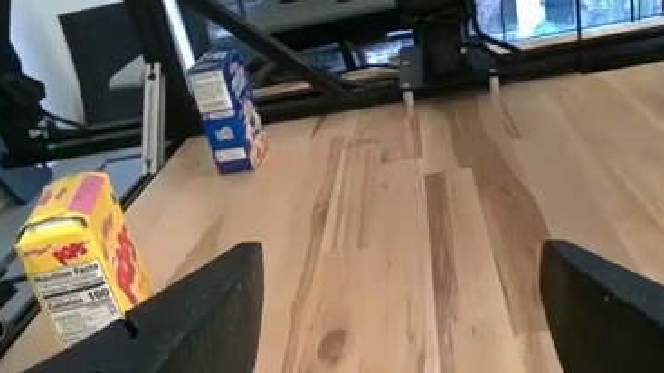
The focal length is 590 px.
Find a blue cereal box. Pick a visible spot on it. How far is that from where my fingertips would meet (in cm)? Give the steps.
Where the fingertips would meet: pixel (411, 264), depth ~ 10.9 cm
Blue cereal box: pixel (219, 80), depth ~ 60.4 cm
Ahead = object depth - fingertip depth = 60.4 - 10.9 = 49.5 cm
Right of the fingertips ~ -14.9 cm
Down from the fingertips ~ -10.4 cm
Distance = sqrt(ahead**2 + right**2 + down**2) = sqrt(49.5**2 + (-14.9)**2 + (-10.4)**2) = 52.7 cm
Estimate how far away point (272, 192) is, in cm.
59.1
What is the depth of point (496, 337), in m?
0.344
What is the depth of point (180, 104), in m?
0.784
